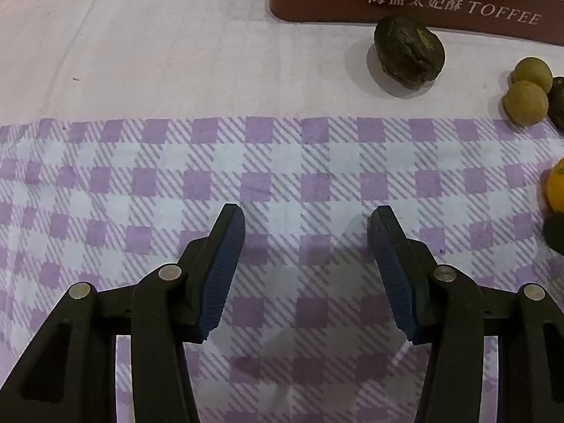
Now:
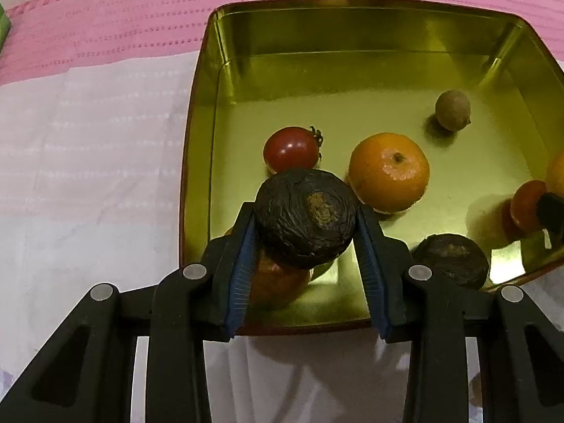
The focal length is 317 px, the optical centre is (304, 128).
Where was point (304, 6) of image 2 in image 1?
out of view
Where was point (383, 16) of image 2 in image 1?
out of view
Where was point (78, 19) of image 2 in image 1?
out of view
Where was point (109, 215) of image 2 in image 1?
out of view
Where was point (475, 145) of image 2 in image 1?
out of view
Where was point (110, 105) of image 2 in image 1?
out of view
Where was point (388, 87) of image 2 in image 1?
out of view
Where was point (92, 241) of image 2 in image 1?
out of view
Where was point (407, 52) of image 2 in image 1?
out of view
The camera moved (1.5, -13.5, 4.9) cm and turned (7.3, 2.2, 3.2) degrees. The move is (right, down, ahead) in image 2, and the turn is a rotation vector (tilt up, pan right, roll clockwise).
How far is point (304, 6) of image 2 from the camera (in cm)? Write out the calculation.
Match in image 1: out of view, so can't triangulate
Estimated depth ≈ 18.9 cm
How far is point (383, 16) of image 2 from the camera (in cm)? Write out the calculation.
Match in image 1: out of view, so can't triangulate
Estimated depth ≈ 20.1 cm
